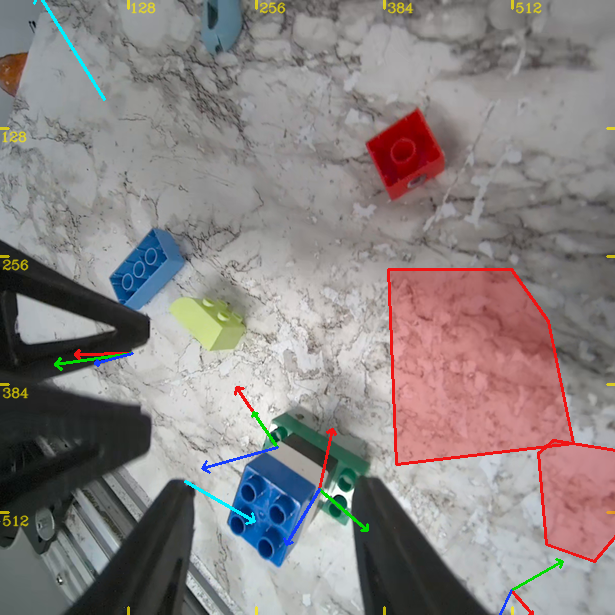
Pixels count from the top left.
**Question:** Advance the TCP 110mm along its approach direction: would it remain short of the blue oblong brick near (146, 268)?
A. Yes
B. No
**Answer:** A.

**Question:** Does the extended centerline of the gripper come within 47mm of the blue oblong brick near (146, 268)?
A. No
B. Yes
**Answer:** A.

